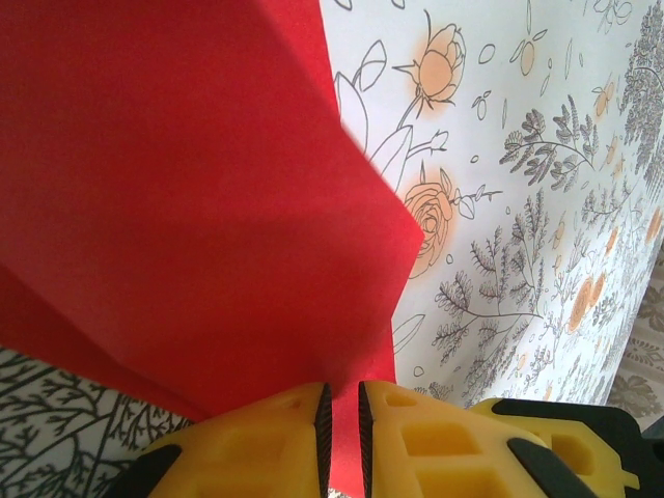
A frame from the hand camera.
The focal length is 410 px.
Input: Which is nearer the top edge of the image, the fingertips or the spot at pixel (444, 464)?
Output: the fingertips
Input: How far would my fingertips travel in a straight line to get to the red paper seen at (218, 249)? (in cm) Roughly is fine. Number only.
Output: 5
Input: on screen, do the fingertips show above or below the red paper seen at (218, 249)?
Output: below
